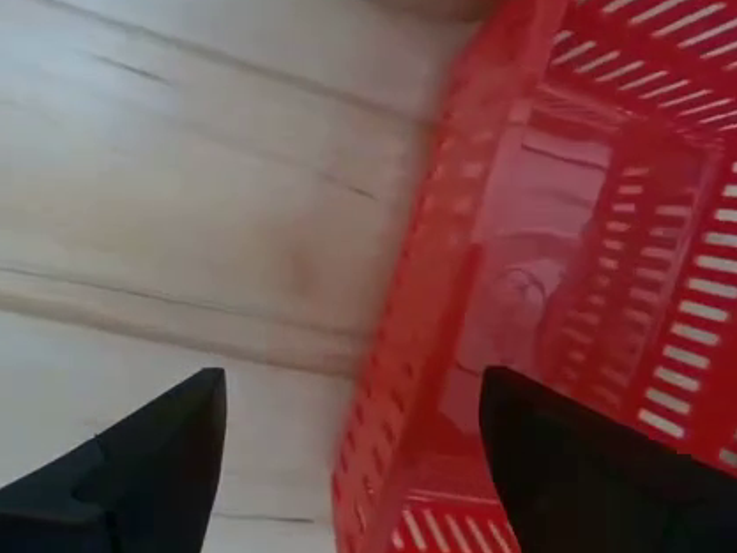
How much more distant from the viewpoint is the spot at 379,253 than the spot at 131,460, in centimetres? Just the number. 10.5
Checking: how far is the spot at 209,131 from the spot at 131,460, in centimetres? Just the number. 10.2
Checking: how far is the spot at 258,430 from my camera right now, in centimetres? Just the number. 16.8
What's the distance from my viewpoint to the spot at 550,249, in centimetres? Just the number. 18.8
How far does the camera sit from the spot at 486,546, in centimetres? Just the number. 17.7
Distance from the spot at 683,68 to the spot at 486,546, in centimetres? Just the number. 14.6
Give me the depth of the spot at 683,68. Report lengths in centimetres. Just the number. 16.3
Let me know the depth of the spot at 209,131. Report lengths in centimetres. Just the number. 14.7
